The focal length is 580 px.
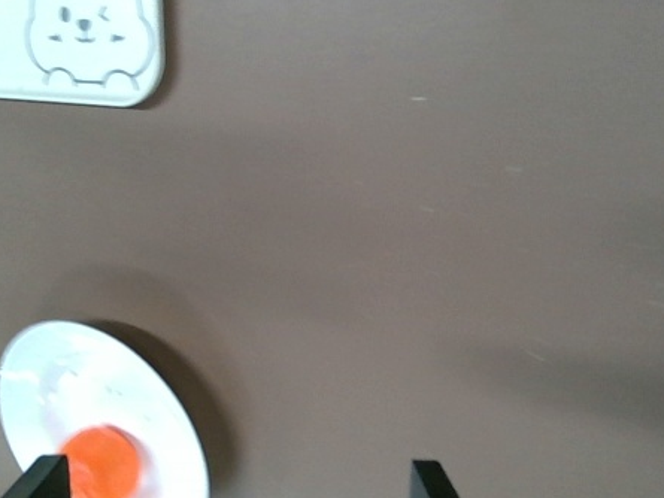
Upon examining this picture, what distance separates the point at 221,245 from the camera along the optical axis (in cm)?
41.1

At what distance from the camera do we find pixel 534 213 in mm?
330

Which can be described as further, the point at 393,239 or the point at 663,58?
the point at 393,239

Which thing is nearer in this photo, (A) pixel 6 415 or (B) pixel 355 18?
(B) pixel 355 18

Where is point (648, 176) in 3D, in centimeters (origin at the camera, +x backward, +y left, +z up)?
(-30.6, -16.0, 3.7)

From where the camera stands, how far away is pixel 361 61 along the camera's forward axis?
0.341m

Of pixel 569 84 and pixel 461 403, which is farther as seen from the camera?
pixel 461 403

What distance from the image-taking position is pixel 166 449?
47.8cm

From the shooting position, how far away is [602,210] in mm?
318

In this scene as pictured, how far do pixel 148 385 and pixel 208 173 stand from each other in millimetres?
188

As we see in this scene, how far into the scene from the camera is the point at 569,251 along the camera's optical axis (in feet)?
1.079

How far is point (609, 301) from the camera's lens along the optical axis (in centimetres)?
32.9

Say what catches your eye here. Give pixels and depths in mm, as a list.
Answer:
- plate (47, 376): 502 mm
- orange (100, 467): 463 mm

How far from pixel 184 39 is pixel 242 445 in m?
0.308

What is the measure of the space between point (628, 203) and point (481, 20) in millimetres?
123

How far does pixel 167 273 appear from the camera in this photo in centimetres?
43.6

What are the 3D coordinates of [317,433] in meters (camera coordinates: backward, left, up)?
(-0.427, 0.011, -0.137)
